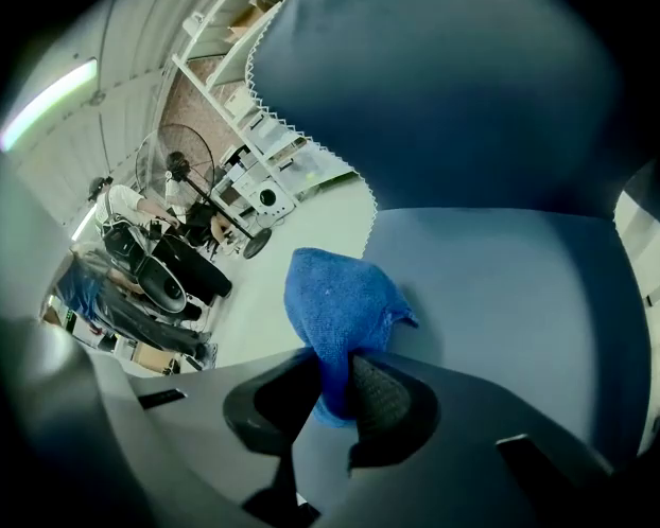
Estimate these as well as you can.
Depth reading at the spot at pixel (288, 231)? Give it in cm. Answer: 146.9 centimetres.
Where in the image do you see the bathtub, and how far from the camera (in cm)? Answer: Not found.
